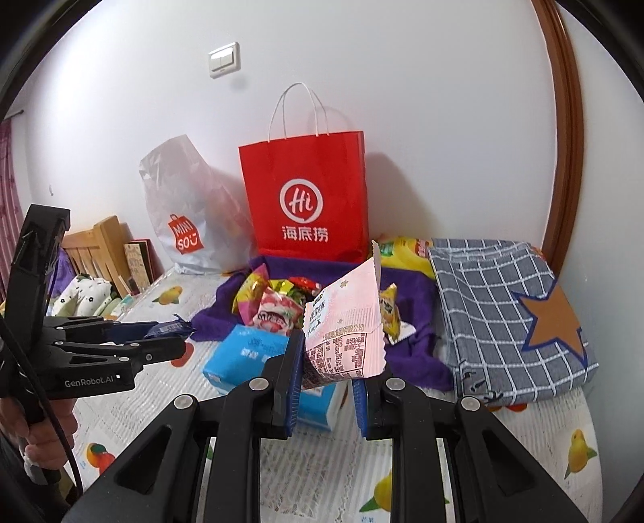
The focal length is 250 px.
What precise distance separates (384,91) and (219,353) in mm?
535

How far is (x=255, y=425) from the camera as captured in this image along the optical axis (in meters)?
0.062

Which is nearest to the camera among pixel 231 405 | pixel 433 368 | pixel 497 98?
pixel 231 405

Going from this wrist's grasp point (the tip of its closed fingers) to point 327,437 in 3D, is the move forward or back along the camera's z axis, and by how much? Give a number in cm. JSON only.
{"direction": "forward", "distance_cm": 9.7}

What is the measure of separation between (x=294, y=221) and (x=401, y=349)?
297 mm

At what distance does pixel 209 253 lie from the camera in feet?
1.621

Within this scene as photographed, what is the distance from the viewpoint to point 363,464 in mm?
196

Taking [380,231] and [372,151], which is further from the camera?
[380,231]

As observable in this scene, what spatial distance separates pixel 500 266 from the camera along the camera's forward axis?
15.25 inches

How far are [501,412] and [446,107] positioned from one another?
0.528 m

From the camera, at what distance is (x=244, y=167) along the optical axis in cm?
42.0

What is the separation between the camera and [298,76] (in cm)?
40.6

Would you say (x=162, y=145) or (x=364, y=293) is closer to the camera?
(x=364, y=293)

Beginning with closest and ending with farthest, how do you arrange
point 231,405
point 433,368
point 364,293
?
point 231,405
point 364,293
point 433,368

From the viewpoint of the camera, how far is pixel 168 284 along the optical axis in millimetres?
510

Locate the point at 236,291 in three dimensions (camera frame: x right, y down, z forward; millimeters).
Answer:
(-159, 32, 423)

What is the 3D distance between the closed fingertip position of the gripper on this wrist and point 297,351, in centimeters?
3.7

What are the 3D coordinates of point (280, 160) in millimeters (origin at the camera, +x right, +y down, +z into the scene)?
(-80, -198, 399)

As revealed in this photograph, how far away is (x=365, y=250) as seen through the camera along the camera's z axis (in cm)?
46.7

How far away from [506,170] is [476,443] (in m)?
0.566

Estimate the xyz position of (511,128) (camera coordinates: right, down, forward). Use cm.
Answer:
(39.1, -30.7, 34.6)

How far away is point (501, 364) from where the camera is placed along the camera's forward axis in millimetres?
241

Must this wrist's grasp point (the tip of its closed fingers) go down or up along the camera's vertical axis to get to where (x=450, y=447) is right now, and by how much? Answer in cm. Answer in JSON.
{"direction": "down", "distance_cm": 1.8}

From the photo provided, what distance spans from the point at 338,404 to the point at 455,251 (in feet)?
1.173

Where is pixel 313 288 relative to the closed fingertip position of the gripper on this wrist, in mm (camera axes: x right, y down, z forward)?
(-20, -14, 248)

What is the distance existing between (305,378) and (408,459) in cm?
6.4
